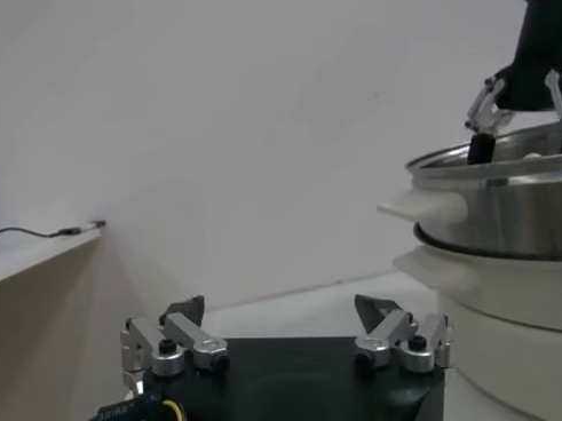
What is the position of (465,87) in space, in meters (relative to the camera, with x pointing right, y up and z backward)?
(0.315, 0.211, -0.660)

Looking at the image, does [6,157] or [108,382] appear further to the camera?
[108,382]

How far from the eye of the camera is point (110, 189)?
2.249ft

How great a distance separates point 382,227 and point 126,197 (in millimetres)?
478

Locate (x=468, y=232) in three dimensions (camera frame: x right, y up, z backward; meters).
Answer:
(0.150, -0.018, -0.309)

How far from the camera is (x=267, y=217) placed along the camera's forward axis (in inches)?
27.35

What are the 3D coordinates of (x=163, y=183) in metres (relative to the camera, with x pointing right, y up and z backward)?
(-0.219, 0.050, -0.684)

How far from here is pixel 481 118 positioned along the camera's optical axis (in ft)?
1.238

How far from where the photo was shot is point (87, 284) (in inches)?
28.09

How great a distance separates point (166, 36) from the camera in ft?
2.115

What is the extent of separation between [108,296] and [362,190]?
1.734ft

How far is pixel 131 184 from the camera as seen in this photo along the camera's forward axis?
26.93 inches

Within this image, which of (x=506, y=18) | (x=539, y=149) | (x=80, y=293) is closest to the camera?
(x=539, y=149)

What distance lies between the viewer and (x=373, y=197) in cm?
69.0

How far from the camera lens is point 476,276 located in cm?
31.3

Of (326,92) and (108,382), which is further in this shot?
(108,382)

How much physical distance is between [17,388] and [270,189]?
67.5 cm

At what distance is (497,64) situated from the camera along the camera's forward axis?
654 mm

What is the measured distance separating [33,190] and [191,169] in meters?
0.309

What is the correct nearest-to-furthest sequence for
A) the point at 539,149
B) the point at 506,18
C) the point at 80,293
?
1. the point at 539,149
2. the point at 506,18
3. the point at 80,293

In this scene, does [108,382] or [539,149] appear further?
[108,382]

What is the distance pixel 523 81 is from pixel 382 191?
356 millimetres

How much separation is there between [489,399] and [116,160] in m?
0.649
